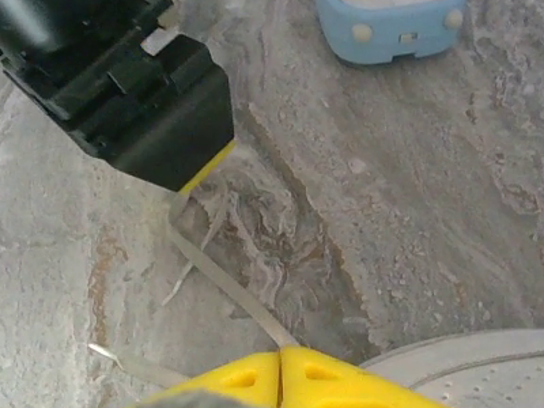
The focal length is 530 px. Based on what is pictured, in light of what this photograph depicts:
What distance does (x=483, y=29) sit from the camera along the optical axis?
0.371 metres

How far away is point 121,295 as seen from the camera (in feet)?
0.956

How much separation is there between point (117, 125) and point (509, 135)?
238 mm

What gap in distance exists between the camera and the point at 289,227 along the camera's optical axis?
304mm

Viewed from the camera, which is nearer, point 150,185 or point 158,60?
point 158,60

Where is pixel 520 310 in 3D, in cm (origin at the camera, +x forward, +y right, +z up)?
(26.9, 12.5, -5.4)

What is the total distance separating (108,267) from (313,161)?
5.32 inches

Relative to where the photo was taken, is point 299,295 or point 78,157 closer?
point 299,295

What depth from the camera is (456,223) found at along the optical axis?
0.972 ft

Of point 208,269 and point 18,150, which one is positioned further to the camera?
point 18,150

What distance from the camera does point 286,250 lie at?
0.974 ft

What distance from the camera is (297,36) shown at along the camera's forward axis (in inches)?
15.08

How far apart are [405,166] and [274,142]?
83 mm

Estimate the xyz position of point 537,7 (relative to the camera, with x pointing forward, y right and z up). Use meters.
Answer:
(0.378, 0.195, 0.144)

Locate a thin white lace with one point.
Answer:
[231, 276]

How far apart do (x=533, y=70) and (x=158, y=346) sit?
0.293m

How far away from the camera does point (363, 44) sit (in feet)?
1.083

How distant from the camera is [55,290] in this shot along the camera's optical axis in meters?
0.297
